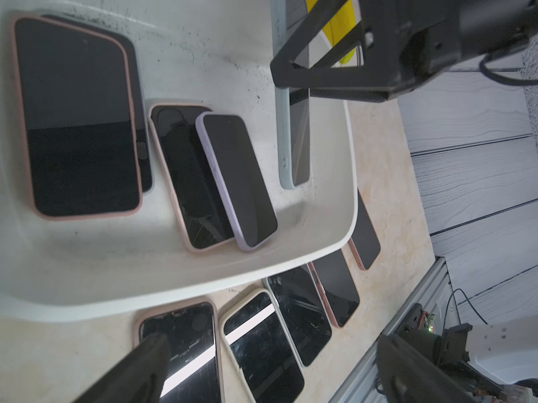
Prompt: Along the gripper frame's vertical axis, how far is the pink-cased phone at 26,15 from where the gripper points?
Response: 5.3 in up

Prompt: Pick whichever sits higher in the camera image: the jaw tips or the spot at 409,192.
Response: the spot at 409,192

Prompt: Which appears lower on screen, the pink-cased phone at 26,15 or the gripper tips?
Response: the gripper tips

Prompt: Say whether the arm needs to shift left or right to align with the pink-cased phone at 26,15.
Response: left

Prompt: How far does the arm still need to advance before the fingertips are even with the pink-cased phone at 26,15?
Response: 6.1 in

